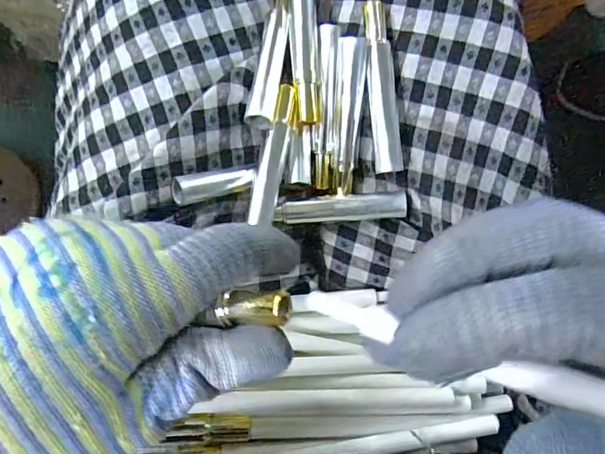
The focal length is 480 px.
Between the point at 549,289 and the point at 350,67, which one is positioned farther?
the point at 350,67

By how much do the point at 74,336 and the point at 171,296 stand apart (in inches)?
1.08

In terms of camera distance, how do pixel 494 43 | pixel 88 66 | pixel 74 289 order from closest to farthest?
1. pixel 74 289
2. pixel 494 43
3. pixel 88 66

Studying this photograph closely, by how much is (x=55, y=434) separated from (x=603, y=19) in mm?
769

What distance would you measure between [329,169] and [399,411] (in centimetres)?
13.3

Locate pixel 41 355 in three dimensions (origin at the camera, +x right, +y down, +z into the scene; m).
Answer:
(-0.070, 0.035, 0.127)

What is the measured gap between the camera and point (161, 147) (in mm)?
242

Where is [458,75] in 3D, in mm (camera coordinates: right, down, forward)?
(81, -78, 252)

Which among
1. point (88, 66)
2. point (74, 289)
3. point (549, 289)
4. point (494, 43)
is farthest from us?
point (88, 66)

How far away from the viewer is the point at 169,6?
9.64 inches

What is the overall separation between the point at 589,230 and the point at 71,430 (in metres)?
0.149

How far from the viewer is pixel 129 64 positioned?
25.1 cm

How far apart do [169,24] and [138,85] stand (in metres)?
0.034

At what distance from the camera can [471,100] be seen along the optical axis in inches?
10.02

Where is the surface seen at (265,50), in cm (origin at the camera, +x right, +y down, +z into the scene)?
(-1.9, -9.1, 25.2)

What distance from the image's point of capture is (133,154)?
0.832 ft

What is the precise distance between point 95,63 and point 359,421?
23.4cm

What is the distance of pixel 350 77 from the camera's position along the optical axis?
24.6 centimetres

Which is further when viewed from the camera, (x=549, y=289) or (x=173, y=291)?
(x=173, y=291)

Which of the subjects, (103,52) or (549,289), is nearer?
(549,289)

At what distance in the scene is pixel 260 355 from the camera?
15.1cm

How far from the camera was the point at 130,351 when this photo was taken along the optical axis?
0.136 meters

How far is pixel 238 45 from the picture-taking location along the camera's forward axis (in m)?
0.257
